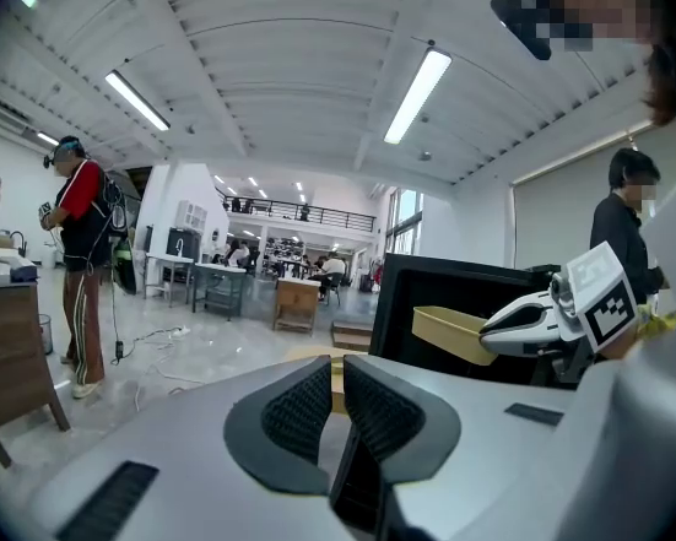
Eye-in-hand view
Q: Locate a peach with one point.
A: Not found.
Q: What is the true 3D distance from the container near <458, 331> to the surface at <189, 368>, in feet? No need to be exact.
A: 6
